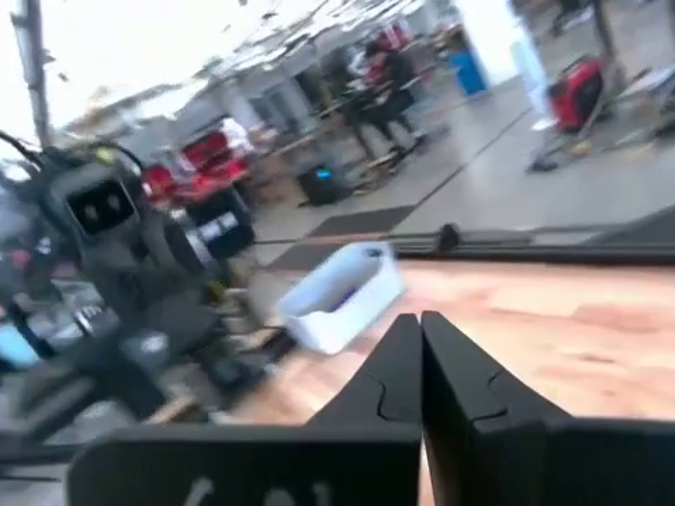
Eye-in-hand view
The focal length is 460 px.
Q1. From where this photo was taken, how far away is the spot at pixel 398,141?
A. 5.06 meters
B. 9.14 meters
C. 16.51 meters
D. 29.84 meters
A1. A.

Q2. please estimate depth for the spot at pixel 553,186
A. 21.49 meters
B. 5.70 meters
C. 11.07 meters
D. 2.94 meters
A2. D.

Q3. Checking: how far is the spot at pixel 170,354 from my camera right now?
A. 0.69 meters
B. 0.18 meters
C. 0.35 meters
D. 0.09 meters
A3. A.

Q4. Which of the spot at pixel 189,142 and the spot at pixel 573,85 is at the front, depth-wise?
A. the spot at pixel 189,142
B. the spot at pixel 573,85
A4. B.

